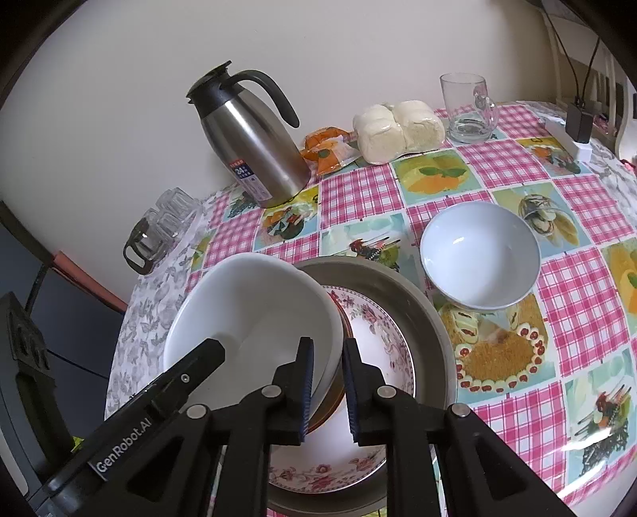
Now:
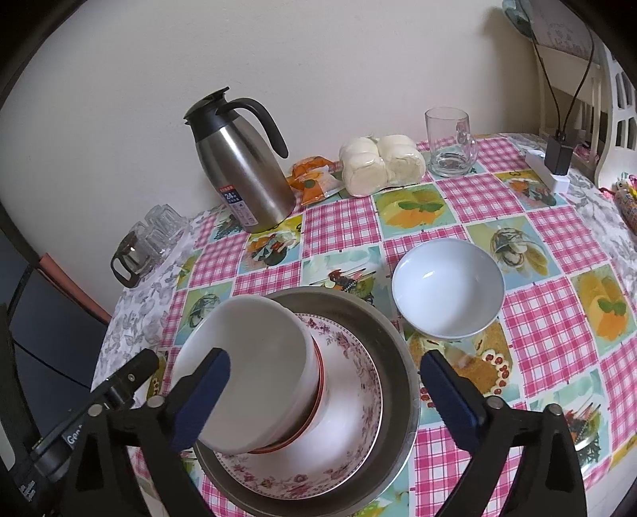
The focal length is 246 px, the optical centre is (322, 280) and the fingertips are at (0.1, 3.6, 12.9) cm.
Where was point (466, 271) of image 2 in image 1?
[498, 238]
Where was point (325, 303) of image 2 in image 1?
[347, 273]
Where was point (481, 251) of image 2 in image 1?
[512, 216]
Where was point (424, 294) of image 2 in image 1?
[455, 261]
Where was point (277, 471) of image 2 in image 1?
[298, 460]
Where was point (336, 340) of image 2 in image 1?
[361, 314]
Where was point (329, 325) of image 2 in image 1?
[353, 297]
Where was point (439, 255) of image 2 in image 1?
[468, 220]
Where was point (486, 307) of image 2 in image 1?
[521, 276]
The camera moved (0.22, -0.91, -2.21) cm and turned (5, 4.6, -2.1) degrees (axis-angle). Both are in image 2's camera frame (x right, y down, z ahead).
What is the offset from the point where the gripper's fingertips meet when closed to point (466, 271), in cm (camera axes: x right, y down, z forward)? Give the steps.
Same point in image 1: (498, 238)
Lens distortion: too large to triangulate
Depth ≈ 23.7 cm
Right of the camera ≈ 15.8 cm
Down from the camera ≈ -1.0 cm
From the fingertips = (right, down, depth) - fingertips = (15.8, -1.0, 23.7) - (0.1, 3.6, 12.9) = (15.7, -4.6, 10.8) cm
Between the fingers? no
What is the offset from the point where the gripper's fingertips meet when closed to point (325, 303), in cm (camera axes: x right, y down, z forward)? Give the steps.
Same point in image 1: (347, 273)
Lens distortion: small
Corrected for the turn = (347, 273) rotated by (-5, -4.6, 2.1) degrees = (327, 295)
Disparity in y = 295 - 303 = -8 px, too small to triangulate
Depth ≈ 23.9 cm
Right of the camera = (x - centre x) * depth / focal length = (325 - 322) * 23.9 / 246 = 0.3 cm
Down from the camera = (y - centre y) * depth / focal length = (303 - 280) * 23.9 / 246 = 2.2 cm
From the fingertips = (right, down, depth) - fingertips = (0.3, 2.2, 23.9) - (0.1, 3.6, 12.9) = (0.2, -1.4, 11.0) cm
Between the fingers? no
